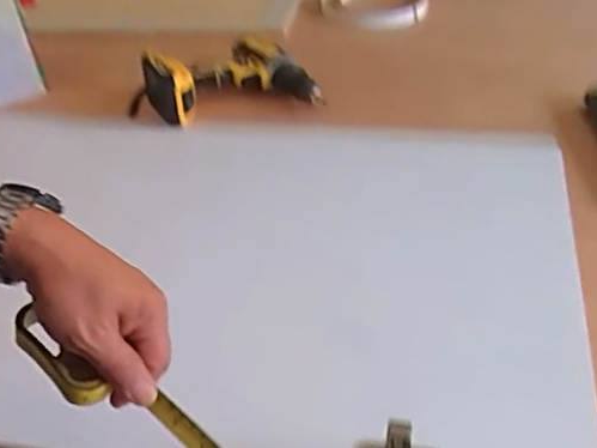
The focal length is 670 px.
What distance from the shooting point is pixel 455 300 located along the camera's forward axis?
89.0cm

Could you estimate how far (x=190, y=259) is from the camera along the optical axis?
3.314 ft

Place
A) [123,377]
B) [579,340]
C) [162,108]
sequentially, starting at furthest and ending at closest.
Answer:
[162,108]
[579,340]
[123,377]

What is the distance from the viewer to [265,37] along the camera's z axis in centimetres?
106.4

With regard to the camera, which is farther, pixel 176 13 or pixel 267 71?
pixel 176 13

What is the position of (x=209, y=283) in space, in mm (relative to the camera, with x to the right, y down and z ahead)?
(-133, 89, 1015)

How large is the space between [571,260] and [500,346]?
0.158 metres

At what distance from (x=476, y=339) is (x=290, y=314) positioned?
0.895 feet

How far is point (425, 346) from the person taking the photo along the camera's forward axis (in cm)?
93.3

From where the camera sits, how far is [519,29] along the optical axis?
1.355 metres

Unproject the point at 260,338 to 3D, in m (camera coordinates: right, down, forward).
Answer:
(-0.058, 0.174, 1.023)

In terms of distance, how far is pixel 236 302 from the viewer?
1016 mm

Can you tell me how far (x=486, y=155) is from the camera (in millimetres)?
819

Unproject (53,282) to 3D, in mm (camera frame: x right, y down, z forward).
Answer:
(-152, 36, 422)

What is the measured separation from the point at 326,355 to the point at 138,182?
0.374m

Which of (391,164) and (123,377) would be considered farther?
(391,164)

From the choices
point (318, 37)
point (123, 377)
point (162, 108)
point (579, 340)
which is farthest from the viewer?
point (318, 37)

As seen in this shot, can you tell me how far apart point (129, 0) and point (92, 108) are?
0.455m

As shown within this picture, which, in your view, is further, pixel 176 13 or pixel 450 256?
pixel 176 13

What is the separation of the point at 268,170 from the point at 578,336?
45.6 centimetres

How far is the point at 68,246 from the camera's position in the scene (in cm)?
44.1

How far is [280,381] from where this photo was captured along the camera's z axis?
1030 mm

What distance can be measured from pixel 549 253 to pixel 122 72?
694mm
